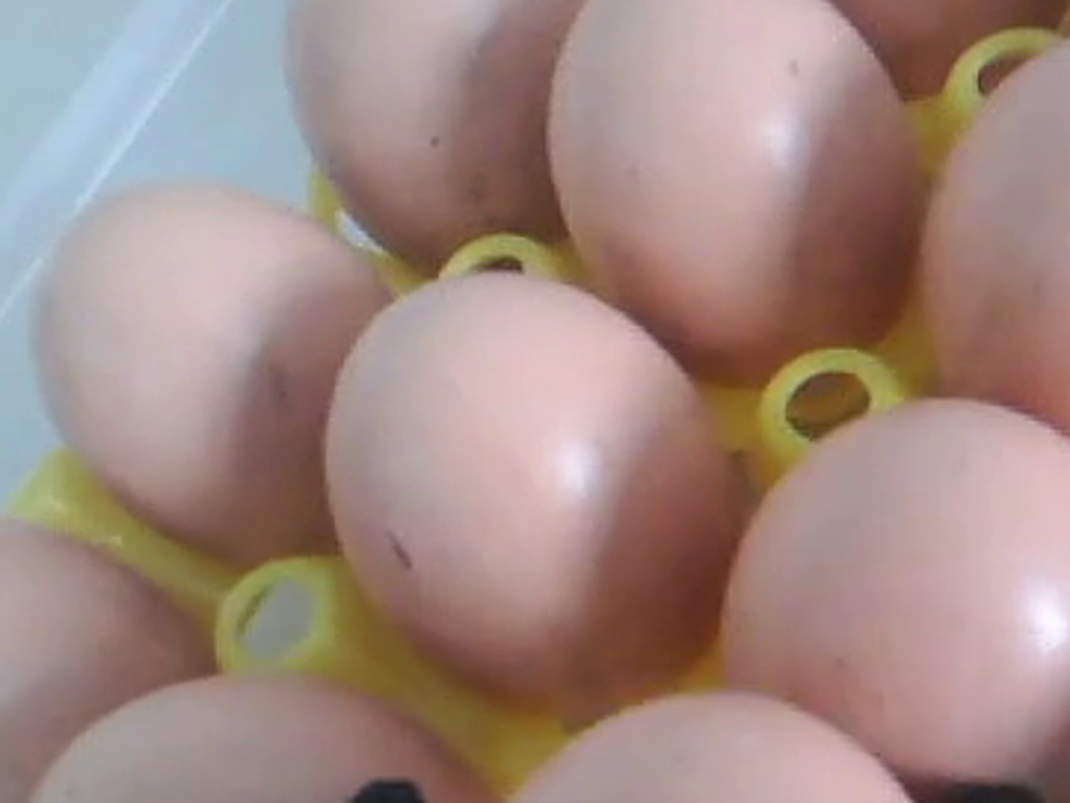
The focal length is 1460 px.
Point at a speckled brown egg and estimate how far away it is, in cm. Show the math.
Pixel: (203, 312)
Opposite edges: (160, 528), (238, 190)
Apparent size = sqrt((238 - 160)^2 + (528 - 190)^2) = 347 px
Actual size ≈ 4.1 cm
Distance from the camera = focal length * actual size / apparent size = 1460 * 4.1 / 347 = 17.3 cm
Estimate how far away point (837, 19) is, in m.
0.164
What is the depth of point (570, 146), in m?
0.164
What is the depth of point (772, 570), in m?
0.128
